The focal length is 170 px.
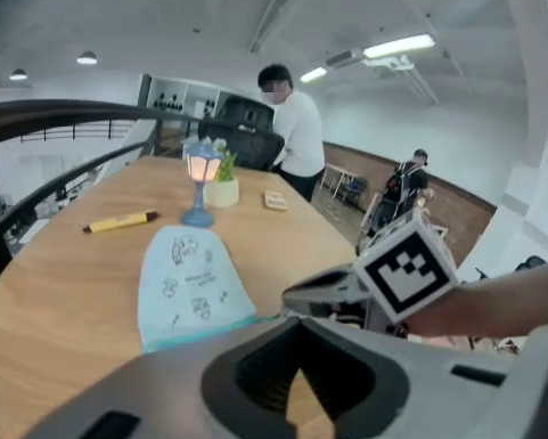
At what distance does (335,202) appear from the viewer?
389.5 cm

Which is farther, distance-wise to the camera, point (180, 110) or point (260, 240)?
point (180, 110)

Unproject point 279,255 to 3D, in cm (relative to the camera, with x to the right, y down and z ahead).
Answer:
(1.1, 7.6, 35.3)

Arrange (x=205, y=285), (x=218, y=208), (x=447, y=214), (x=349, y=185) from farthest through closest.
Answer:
(x=349, y=185)
(x=447, y=214)
(x=218, y=208)
(x=205, y=285)

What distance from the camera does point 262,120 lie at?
0.938 meters

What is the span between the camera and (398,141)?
2.946m

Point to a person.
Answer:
(297, 141)

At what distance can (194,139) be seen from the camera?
1.939m

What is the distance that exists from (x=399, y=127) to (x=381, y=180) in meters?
1.281

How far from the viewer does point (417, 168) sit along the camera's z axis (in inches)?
64.44

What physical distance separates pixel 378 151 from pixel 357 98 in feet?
6.270

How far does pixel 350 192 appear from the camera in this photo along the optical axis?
392.4 cm

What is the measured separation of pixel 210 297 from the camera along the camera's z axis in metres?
0.209

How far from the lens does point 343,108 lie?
14.521ft

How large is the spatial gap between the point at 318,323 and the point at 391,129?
446.2 cm

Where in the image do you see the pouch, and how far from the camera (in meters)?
[183, 284], 0.200 meters

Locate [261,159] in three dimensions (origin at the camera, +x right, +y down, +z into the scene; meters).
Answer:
(-0.087, -0.393, 1.102)

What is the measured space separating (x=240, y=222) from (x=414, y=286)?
394 mm

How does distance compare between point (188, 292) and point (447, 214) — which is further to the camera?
point (447, 214)
